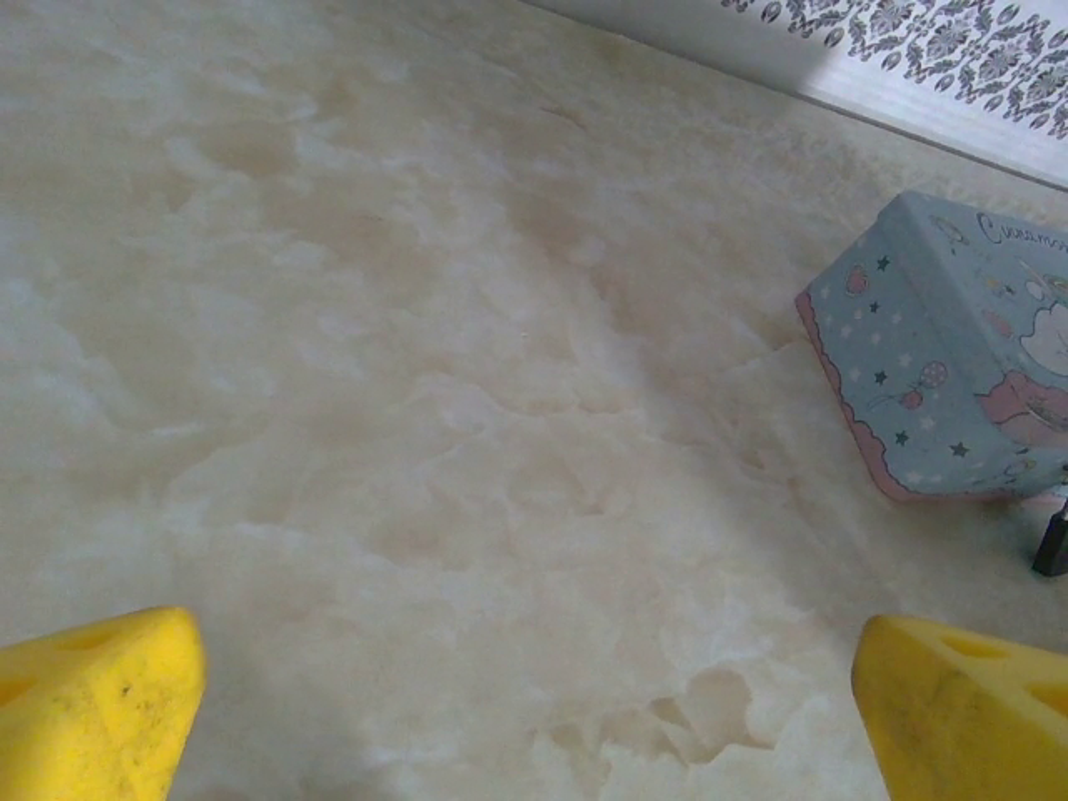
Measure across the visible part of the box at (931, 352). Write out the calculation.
True size ~ 13.9 cm
Edges: (931, 197), (931, 496)
Size in the image = 496 - 197 = 299 px
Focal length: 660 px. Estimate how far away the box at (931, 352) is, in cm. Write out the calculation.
Distance = focal length * true size / size in the image = 660 * 13.9 / 299 = 30.7 cm
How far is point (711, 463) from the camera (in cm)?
27.3
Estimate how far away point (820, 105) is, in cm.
52.3
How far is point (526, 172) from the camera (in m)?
0.33
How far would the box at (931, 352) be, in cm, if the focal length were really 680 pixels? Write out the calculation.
Distance = focal length * true size / size in the image = 680 * 13.9 / 299 = 31.6 cm
